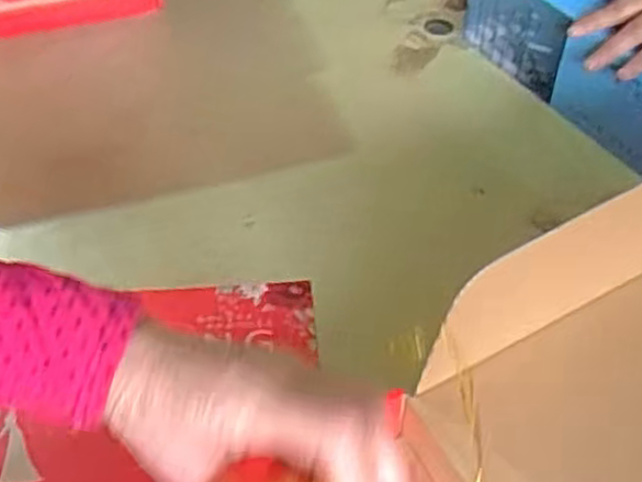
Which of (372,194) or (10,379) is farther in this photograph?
(372,194)

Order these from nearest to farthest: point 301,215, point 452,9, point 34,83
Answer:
point 301,215, point 34,83, point 452,9

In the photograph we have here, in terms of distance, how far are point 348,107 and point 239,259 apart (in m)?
0.230

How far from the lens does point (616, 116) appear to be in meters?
0.786

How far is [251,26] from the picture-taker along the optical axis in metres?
0.993

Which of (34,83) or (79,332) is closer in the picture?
(79,332)

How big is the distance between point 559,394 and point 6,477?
41.1 centimetres

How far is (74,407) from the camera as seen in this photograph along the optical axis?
1.134 feet

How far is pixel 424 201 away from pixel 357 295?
11.7cm

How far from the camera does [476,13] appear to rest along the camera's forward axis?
2.976 ft

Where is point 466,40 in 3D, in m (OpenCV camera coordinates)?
(0.168, -0.232, 0.929)

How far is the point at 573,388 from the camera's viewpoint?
21.35 inches

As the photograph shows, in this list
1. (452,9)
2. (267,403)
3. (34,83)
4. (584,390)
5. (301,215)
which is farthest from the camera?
(452,9)

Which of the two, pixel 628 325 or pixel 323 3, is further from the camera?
pixel 323 3

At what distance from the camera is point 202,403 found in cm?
33.3

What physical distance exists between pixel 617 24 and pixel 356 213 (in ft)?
0.994

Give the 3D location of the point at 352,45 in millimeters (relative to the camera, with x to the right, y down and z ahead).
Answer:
(38, -234, 960)

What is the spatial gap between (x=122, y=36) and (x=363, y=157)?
0.349 m

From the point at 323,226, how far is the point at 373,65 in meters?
0.241

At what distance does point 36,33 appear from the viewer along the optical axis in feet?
3.070

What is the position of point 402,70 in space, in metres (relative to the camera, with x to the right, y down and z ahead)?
(0.091, -0.192, 0.908)

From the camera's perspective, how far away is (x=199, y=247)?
0.772 meters

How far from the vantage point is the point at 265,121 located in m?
0.874
